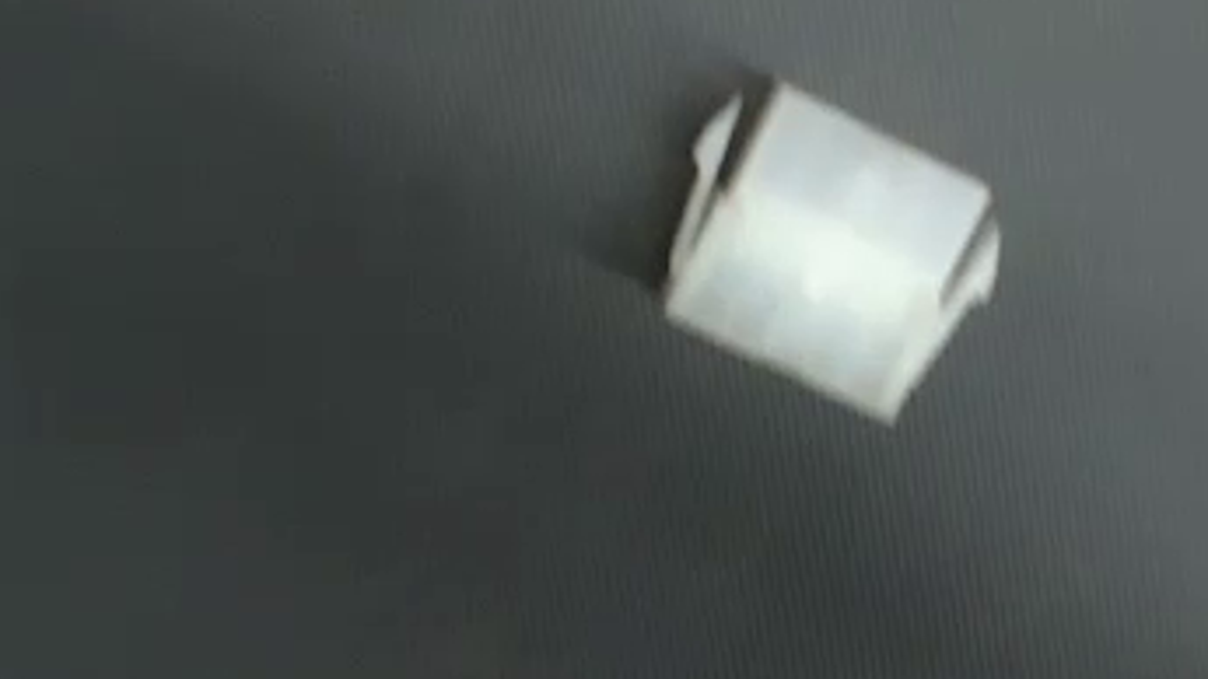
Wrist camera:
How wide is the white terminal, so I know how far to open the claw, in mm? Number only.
30
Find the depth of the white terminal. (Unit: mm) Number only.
212
